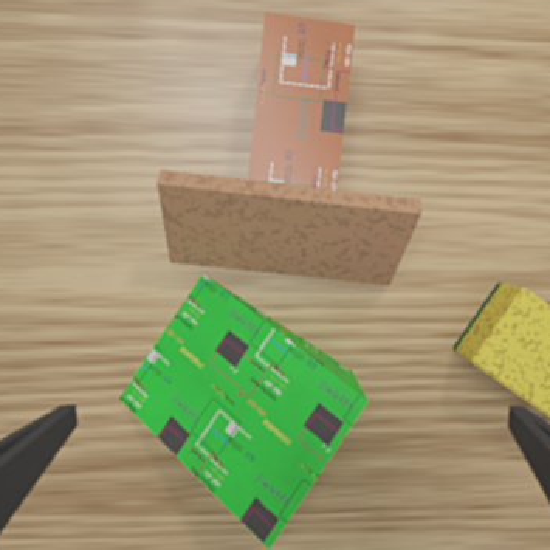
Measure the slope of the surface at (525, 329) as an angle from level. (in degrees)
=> 0
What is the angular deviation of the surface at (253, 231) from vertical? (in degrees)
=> 39
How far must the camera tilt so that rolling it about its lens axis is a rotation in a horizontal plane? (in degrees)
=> 5
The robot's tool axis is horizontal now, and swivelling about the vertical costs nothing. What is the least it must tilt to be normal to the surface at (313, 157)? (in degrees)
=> 90
